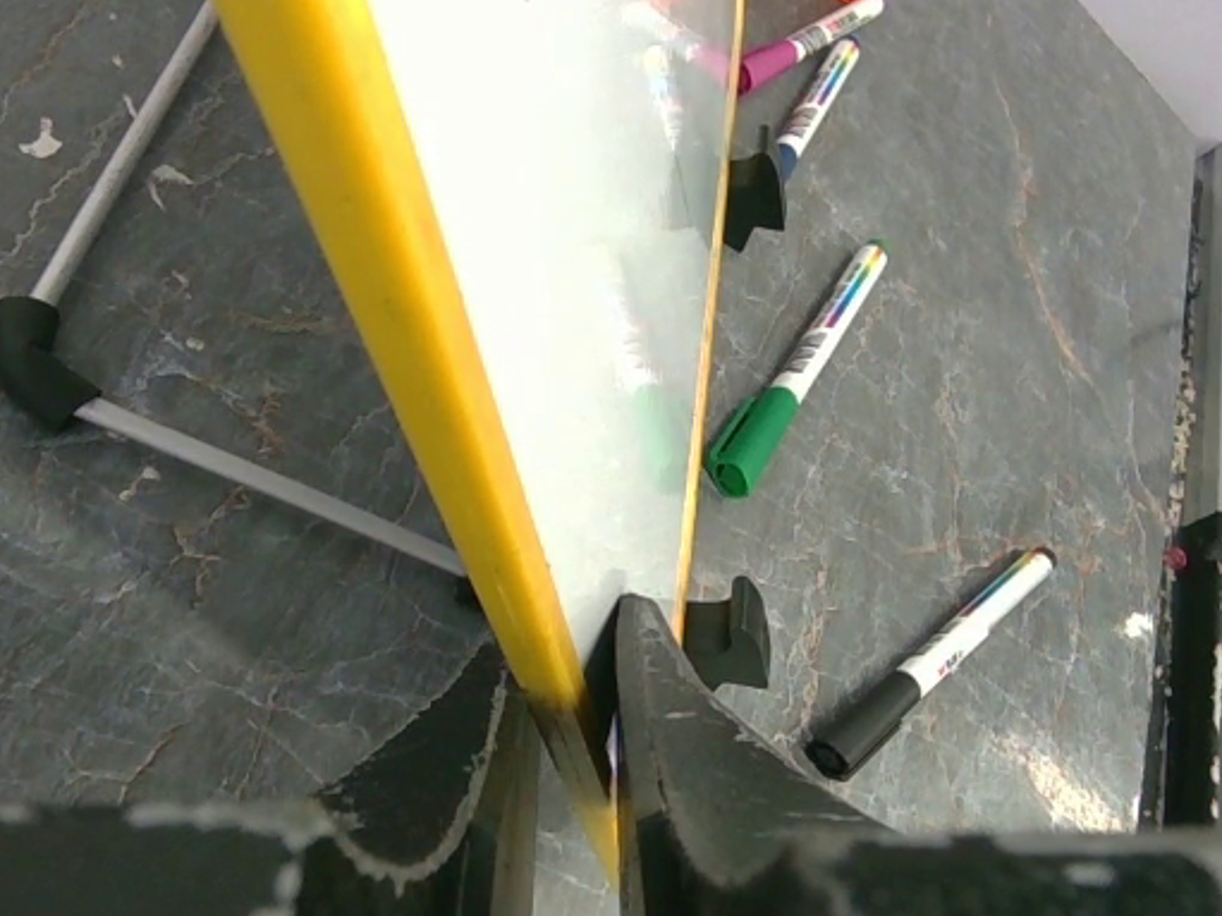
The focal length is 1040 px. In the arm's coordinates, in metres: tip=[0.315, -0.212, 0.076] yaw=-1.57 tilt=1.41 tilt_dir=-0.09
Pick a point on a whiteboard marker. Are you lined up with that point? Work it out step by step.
Whiteboard marker: at (866, 723)
Where the gripper would land if lowered vertically: (401, 740)
Offset right in the picture: about 0.122 m
Offset up in the picture: about 0.020 m
Picture right, in the arm's axes = (cos(yaw), sin(yaw)) = (cos(-1.57), sin(-1.57)) = (0.001, -1.000)
Picture up, in the arm's axes = (-sin(yaw), cos(yaw)) = (1.000, 0.001)
Move = offset right * picture right + offset up * picture up = 0.122 * (0.001, -1.000) + 0.020 * (1.000, 0.001) = (0.020, -0.122) m
Goal = tip + move = (0.315, -0.212) + (0.020, -0.122) = (0.335, -0.334) m
Distance to move = sqrt(0.020^2 + (-0.122)^2) = 0.124 m
Lined up (within 0.02 m)? 0.124 >= 0.02, so no
